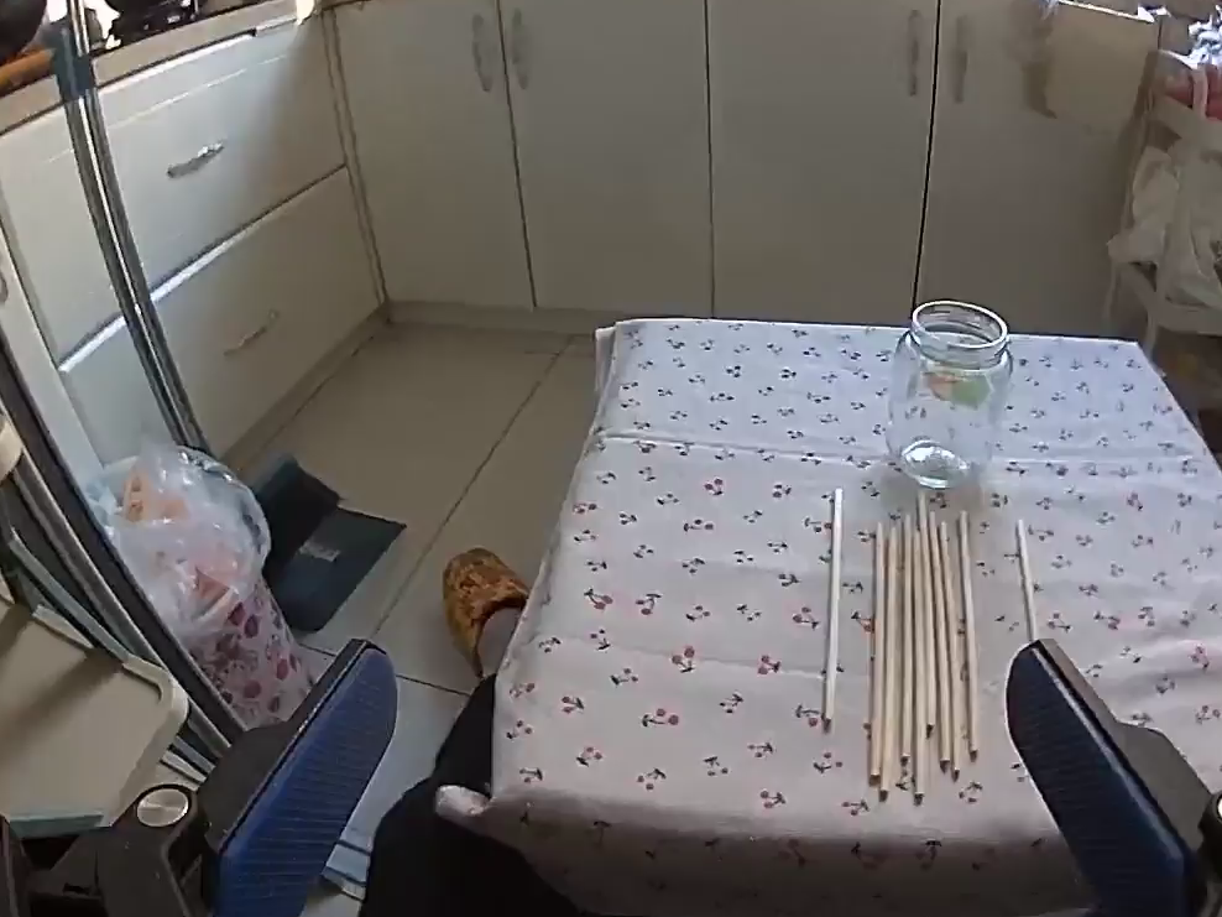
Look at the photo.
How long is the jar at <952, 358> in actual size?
5.2 inches
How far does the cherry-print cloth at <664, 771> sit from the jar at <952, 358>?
12.4 inches
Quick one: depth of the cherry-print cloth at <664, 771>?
14.5 inches
